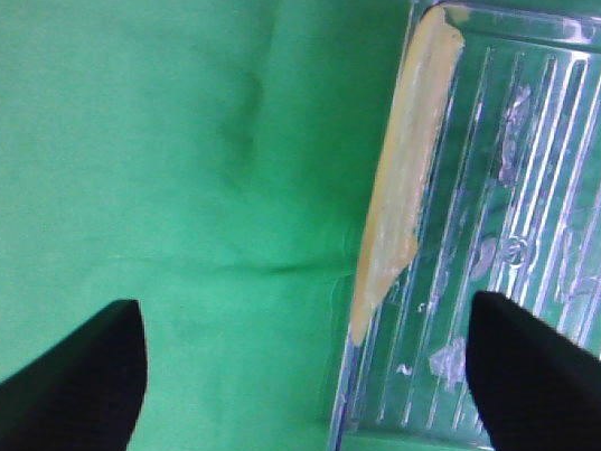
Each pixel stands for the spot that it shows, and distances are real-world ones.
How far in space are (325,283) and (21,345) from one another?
0.424 feet

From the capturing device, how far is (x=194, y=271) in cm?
22.7

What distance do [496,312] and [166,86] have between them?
0.15 meters

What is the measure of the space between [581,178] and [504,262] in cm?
4.4

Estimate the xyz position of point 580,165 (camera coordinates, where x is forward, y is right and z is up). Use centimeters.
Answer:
(21.3, 10.8, 2.3)

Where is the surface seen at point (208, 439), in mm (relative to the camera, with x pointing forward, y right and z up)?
(252, -40, -94)

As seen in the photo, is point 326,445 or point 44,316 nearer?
point 44,316

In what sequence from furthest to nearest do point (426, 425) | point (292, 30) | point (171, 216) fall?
point (426, 425) → point (171, 216) → point (292, 30)

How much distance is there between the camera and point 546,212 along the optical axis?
219 millimetres

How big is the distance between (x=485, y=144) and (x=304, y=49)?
7.7 cm

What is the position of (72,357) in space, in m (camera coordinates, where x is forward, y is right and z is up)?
(0.093, -0.037, -0.021)

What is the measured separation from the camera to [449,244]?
22.3cm

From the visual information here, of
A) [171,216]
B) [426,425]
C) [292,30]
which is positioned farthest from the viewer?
[426,425]

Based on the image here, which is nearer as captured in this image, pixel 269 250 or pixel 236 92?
pixel 236 92

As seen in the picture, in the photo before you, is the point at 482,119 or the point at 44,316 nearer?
the point at 482,119

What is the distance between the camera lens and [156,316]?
23.3 cm

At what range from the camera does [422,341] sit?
236 millimetres

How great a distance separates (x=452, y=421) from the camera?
0.25 m

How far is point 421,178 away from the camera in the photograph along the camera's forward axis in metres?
0.21

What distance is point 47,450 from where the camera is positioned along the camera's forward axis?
0.08 meters

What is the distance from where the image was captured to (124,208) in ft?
0.71

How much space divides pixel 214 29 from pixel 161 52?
0.02 metres

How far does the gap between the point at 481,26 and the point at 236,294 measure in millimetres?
140
